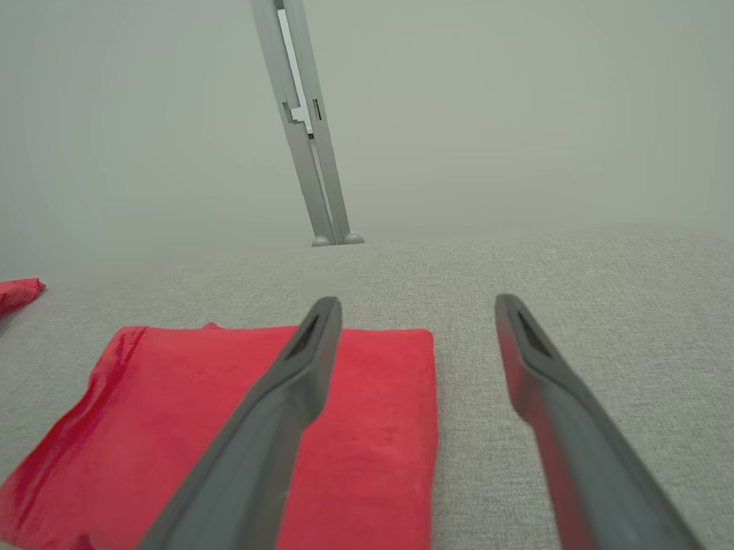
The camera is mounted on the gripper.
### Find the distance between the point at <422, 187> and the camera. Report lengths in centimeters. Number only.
74

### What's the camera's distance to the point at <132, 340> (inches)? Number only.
11

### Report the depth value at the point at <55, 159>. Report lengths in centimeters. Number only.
81

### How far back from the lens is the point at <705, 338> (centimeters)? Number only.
25

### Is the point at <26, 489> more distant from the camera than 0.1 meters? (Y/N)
Y

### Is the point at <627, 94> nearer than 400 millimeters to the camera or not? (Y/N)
N

